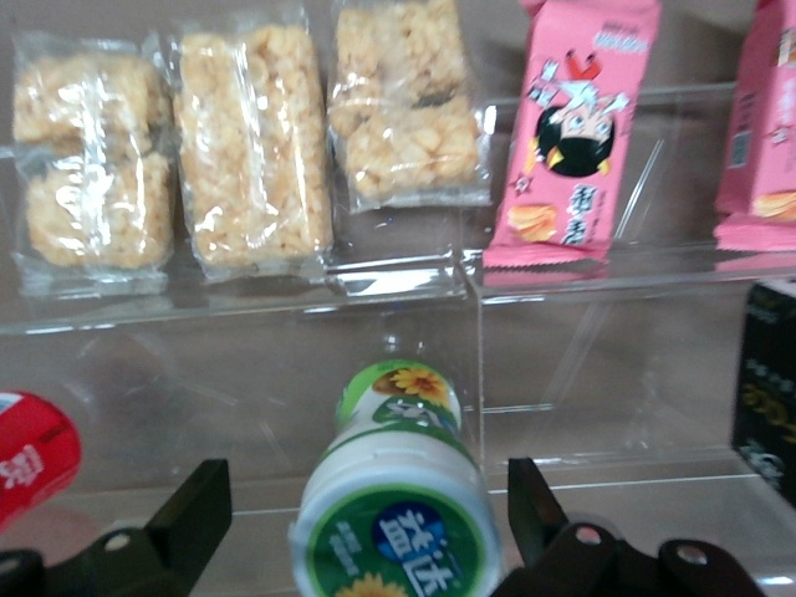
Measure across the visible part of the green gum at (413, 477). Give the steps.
Real size ~ 4.7 cm
Edge pixels: (309, 477), (481, 477)
Apparent size = 481 - 309 = 172 px
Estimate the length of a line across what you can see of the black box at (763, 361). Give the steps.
Real size ~ 7.3 cm
Edge pixels: (763, 281), (763, 479)
Apparent size = 479 - 281 = 198 px
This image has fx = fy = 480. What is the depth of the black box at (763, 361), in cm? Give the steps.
Depth = focal length * real size / apparent size = 480 * 7.3 / 198 = 17.7 cm
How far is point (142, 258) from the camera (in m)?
0.221
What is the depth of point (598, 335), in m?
0.281
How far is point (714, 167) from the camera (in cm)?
26.1
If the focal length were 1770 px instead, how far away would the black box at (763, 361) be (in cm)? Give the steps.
Depth = focal length * real size / apparent size = 1770 * 7.3 / 198 = 65.3 cm
